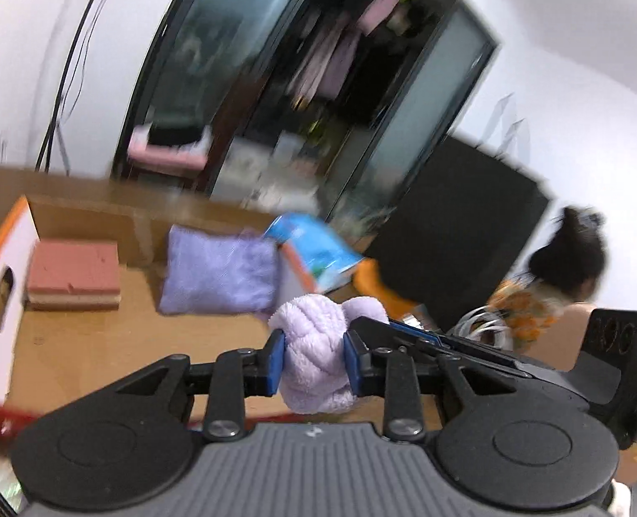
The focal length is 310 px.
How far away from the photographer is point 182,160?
1.26 m

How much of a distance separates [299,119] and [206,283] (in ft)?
11.03

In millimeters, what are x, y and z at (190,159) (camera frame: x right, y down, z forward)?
(-585, -454, 1287)

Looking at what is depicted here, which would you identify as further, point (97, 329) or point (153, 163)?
point (153, 163)

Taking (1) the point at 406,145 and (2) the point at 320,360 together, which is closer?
(2) the point at 320,360

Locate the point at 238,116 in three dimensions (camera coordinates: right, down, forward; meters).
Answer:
(-0.362, -0.647, 1.282)

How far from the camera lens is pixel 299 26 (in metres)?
2.26

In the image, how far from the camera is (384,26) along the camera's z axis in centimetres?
236.7

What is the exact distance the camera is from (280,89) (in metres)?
2.92

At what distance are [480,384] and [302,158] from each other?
366.7 cm

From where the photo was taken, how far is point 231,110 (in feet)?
4.23

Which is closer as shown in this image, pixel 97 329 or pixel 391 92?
pixel 97 329

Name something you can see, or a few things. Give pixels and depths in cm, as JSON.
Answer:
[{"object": "open cardboard box", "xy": [89, 216], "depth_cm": 25.5}, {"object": "fluffy lilac towel", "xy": [314, 349], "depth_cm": 13.9}, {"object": "folded purple towel", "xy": [220, 273], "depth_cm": 31.7}, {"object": "folded pink towel", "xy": [74, 276], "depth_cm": 22.0}]

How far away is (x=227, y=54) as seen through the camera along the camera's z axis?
1.44m

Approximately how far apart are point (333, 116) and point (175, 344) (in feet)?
11.03

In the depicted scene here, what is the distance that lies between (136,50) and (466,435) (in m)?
1.75

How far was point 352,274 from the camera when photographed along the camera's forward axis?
1.673 ft

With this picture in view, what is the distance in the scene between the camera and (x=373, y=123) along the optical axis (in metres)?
3.06
